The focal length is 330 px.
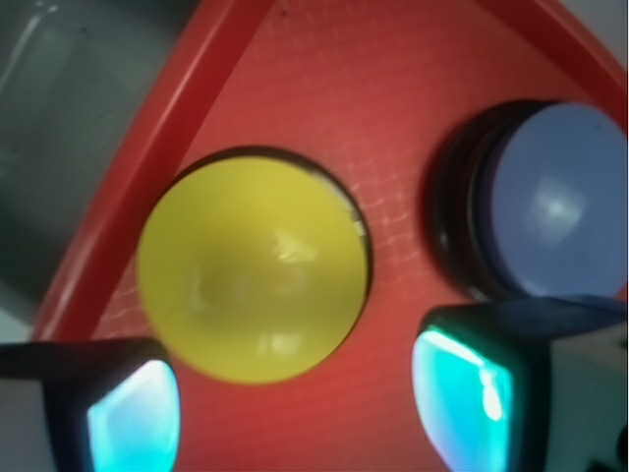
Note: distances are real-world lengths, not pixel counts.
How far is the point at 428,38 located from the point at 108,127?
0.450 ft

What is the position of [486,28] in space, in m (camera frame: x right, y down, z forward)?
(0.080, -0.091, 0.129)

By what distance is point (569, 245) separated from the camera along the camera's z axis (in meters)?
0.101

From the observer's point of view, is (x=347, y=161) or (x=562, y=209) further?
(x=347, y=161)

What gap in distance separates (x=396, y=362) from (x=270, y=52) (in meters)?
0.140

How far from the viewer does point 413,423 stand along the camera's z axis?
143 millimetres

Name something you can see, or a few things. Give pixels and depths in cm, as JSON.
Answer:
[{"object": "yellow button", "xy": [253, 278], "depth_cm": 9.9}, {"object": "blue button", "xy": [560, 202], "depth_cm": 10.0}]

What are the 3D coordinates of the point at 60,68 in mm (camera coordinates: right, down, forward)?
(-100, -72, 126)

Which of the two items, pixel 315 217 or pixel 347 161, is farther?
pixel 347 161

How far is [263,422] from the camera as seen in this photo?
140 mm

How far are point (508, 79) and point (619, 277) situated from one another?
0.090 meters

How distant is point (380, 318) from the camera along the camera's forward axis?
138 mm

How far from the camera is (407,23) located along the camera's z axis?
5.02 inches

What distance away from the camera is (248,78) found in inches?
5.00

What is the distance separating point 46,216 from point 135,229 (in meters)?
0.045

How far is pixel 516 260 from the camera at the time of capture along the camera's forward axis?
10.2cm

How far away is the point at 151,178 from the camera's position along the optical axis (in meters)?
0.119
